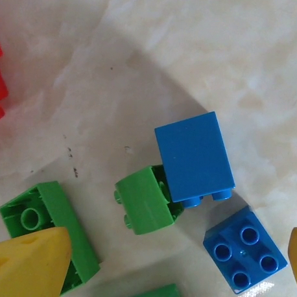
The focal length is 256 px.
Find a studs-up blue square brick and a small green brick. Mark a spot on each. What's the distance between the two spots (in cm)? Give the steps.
Studs-up blue square brick: at (245, 248), depth: about 12.9 cm
Small green brick: at (144, 200), depth: about 13.0 cm
Difference across the image: about 5.7 cm
Depth difference = 13.0 - 12.9 = 0.1 cm
Distance = sqrt(difference across the image^2 + depth difference^2) = sqrt(5.7^2 + 0.1^2) = 5.7 cm
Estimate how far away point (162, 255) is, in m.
0.157
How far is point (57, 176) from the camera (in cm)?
17.3
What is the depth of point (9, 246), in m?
0.074
